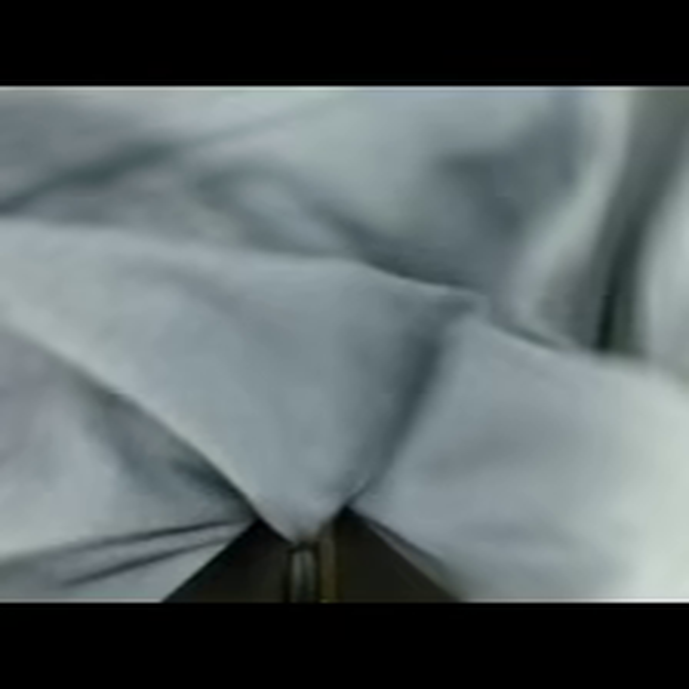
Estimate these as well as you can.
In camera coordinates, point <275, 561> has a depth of 0.15 m.
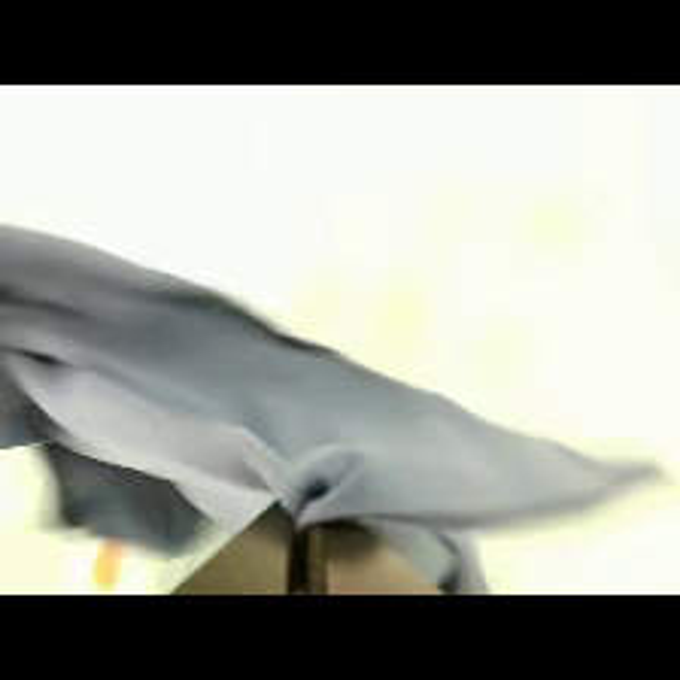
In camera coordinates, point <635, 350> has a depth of 0.41 m.
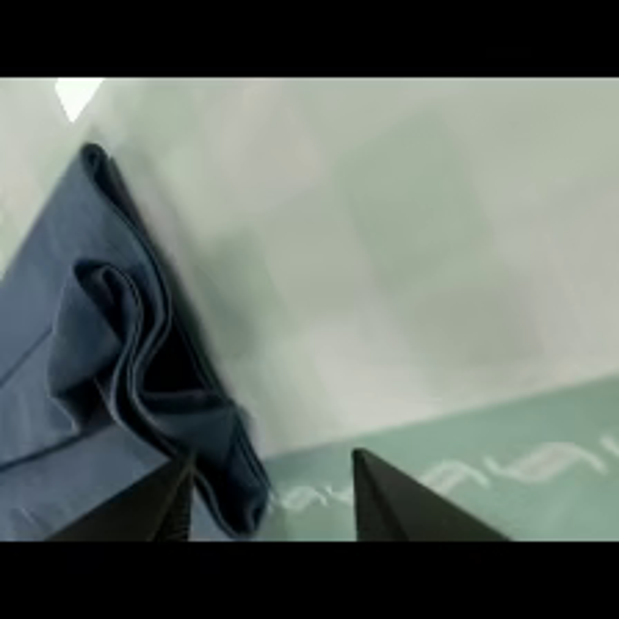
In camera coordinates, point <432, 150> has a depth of 0.18 m.
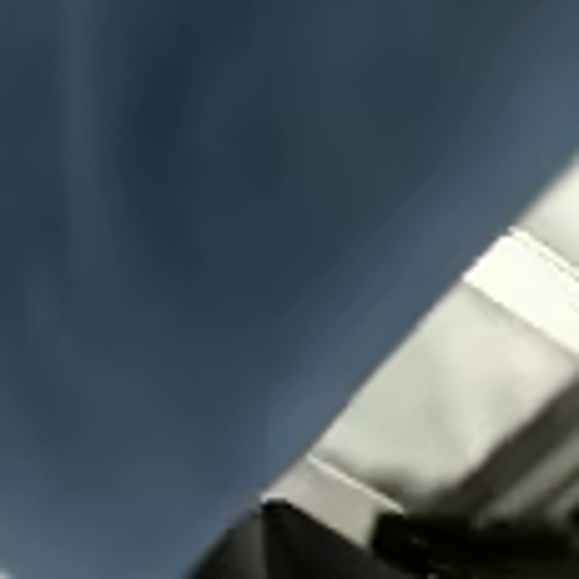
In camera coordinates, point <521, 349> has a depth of 0.46 m.
